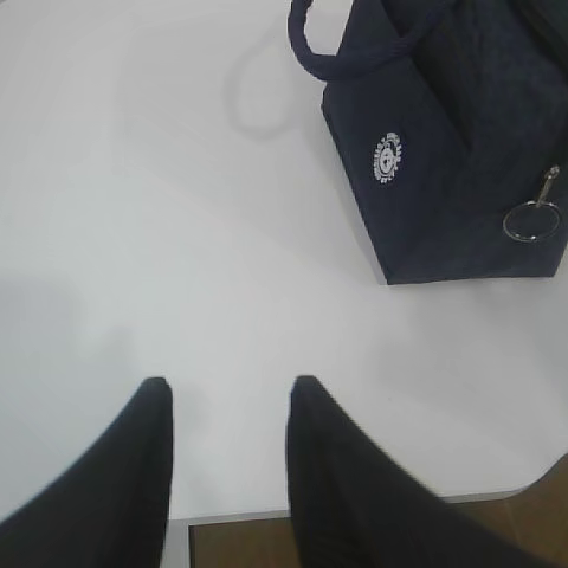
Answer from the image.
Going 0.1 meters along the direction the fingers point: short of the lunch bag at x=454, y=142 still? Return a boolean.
true
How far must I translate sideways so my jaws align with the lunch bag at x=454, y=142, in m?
right 0.127
